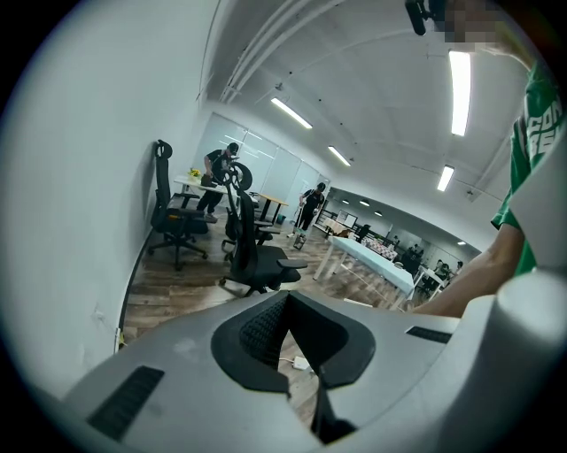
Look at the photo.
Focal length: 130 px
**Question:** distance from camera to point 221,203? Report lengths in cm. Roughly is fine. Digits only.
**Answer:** 356

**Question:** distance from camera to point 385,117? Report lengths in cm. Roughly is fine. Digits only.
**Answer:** 212

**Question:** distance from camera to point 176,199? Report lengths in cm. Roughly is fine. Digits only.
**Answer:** 259

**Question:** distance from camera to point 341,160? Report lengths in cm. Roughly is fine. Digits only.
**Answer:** 530

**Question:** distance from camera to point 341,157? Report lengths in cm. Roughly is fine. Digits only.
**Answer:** 379

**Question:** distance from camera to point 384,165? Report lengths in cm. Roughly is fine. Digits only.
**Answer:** 398

